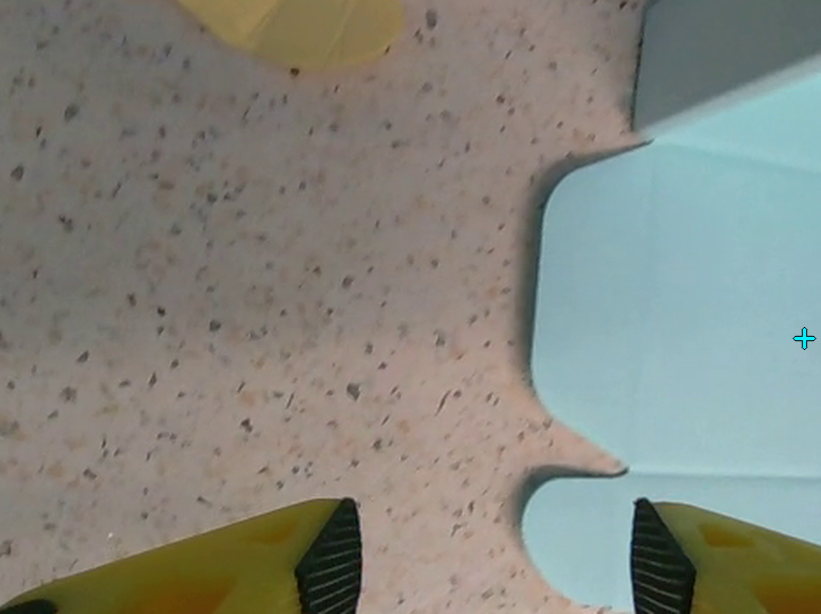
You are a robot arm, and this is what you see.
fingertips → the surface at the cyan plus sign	0.17 metres.
